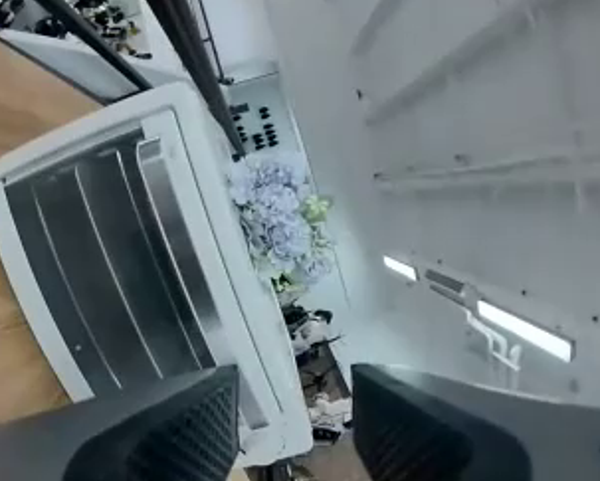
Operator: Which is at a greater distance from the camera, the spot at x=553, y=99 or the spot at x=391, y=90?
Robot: The spot at x=391, y=90 is deeper.
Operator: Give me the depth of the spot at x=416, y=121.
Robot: Roughly 425 cm from the viewpoint.
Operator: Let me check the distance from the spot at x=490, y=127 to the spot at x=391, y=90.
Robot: 233 cm
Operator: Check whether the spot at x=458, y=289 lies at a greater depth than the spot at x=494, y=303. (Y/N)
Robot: Y
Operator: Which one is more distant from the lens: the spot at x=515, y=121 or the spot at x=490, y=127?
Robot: The spot at x=490, y=127 is more distant.
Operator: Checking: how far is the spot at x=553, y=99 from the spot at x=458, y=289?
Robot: It's about 220 cm.
